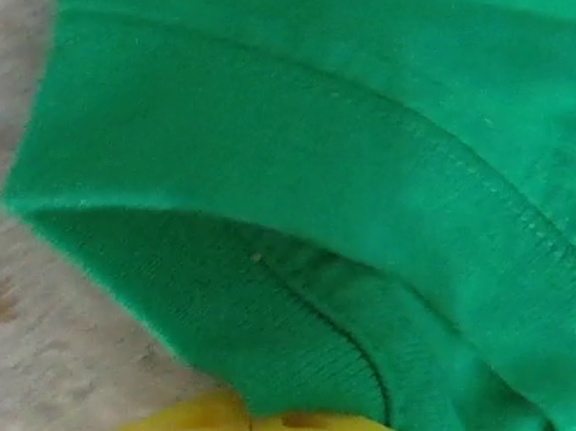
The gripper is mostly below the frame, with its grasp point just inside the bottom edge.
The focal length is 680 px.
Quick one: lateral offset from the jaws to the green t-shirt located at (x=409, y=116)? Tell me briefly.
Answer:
0.8 inches right, approximately.
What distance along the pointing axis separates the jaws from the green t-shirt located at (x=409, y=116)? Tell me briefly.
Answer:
The green t-shirt located at (x=409, y=116): 0.5 inches.
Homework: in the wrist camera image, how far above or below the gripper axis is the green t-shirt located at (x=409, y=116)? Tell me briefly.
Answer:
Estimate: 1.6 inches up.
